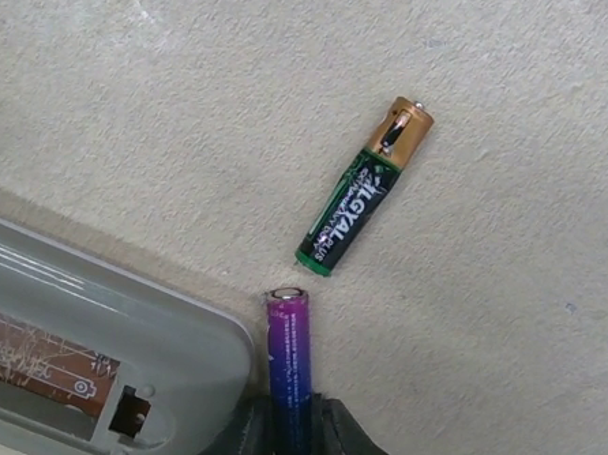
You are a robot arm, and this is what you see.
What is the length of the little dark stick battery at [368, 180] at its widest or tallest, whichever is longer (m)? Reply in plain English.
End to end, the little dark stick battery at [368, 180] spans about 0.042 m.
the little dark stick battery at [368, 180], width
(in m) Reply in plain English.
For the little dark stick battery at [368, 180], the width is 0.010 m.
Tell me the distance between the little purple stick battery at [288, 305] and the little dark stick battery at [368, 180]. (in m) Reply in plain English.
Between the little purple stick battery at [288, 305] and the little dark stick battery at [368, 180], the distance is 0.033 m.
